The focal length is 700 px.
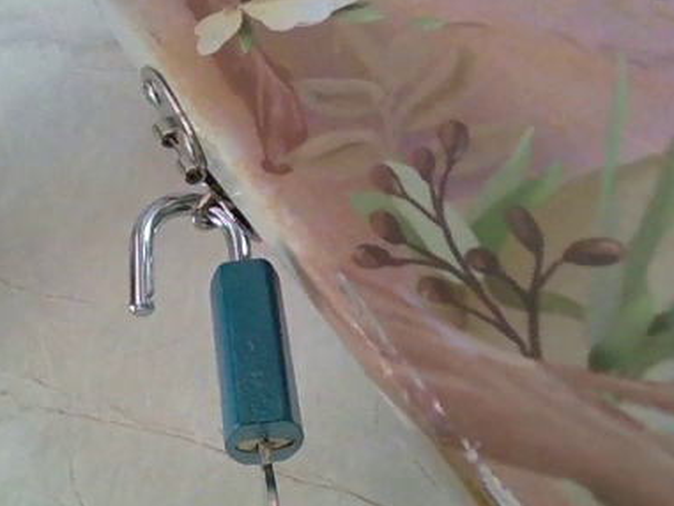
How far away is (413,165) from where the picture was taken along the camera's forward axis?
0.251 ft

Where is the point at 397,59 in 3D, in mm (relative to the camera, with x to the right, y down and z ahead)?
(7, -23, 86)

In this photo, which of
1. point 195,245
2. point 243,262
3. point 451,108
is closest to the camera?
point 451,108

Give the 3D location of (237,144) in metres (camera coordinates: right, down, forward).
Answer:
(-0.012, -0.013, 0.086)

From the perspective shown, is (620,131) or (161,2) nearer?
(620,131)

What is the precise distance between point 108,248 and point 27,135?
7.5cm

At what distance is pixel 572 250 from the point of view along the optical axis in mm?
66

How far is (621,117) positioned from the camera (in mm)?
72

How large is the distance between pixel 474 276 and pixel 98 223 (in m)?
0.169

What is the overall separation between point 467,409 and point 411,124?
34mm

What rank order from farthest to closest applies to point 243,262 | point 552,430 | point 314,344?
point 314,344 → point 243,262 → point 552,430

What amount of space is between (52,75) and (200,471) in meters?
0.180

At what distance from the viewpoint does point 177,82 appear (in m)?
0.097

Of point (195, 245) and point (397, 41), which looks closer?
point (397, 41)

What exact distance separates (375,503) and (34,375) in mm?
105

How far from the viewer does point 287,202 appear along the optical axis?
79mm

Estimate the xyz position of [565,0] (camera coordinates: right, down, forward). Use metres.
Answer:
(0.026, -0.028, 0.083)

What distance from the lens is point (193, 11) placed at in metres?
0.104

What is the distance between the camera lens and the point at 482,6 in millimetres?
86

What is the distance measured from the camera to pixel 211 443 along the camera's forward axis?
0.160 meters

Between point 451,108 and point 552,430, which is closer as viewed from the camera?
point 552,430

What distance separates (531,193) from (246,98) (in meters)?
0.039

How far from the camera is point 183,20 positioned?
0.340 ft
